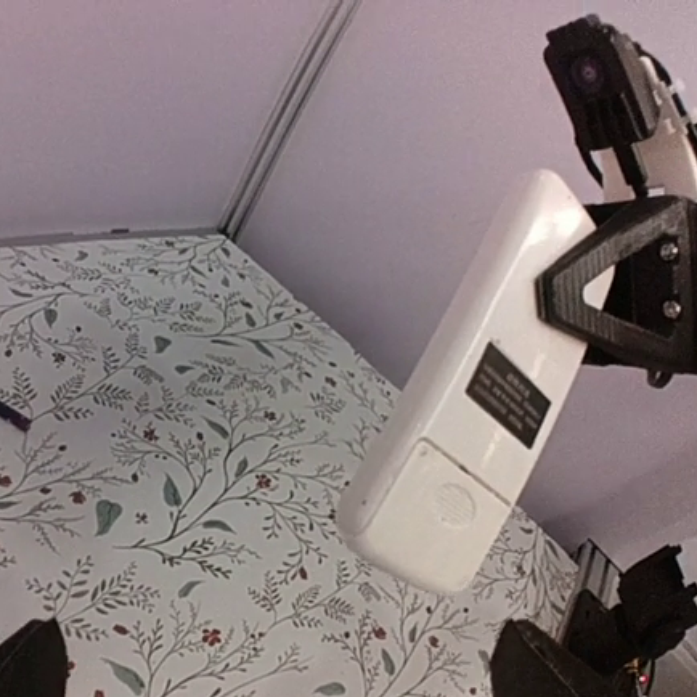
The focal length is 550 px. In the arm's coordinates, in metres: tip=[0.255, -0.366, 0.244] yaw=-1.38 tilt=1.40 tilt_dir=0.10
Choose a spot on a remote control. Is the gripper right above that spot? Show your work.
Remote control: pixel (474, 402)
Spot straight below the gripper: below the picture
Offset right in the picture ~ 0.044 m
Offset up in the picture ~ 0.069 m
Picture right, in the arm's axes = (cos(yaw), sin(yaw)) = (cos(-1.38), sin(-1.38)) = (0.190, -0.982)
Picture up, in the arm's axes = (-sin(yaw), cos(yaw)) = (0.982, 0.190)
Move = offset right * picture right + offset up * picture up = 0.044 * (0.190, -0.982) + 0.069 * (0.982, 0.190) = (0.076, -0.030) m
New position = tip + move = (0.255, -0.366) + (0.076, -0.030) = (0.331, -0.396) m
Distance to move = sqrt(0.076**2 + (-0.030)**2) = 0.082 m
Lined up (within 0.02 m)? 0.082 >= 0.02, so no
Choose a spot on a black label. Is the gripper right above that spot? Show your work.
Black label: pixel (513, 394)
Spot straight below the gripper: below the picture
Offset right in the picture ~ 0.058 m
Offset up in the picture ~ 0.074 m
Picture right, in the arm's axes = (cos(yaw), sin(yaw)) = (cos(-1.38), sin(-1.38)) = (0.190, -0.982)
Picture up, in the arm's axes = (-sin(yaw), cos(yaw)) = (0.982, 0.190)
Move = offset right * picture right + offset up * picture up = 0.058 * (0.190, -0.982) + 0.074 * (0.982, 0.190) = (0.084, -0.043) m
New position = tip + move = (0.255, -0.366) + (0.084, -0.043) = (0.339, -0.409) m
Distance to move = sqrt(0.084**2 + (-0.043)**2) = 0.094 m
Lined up (within 0.02 m)? 0.094 >= 0.02, so no
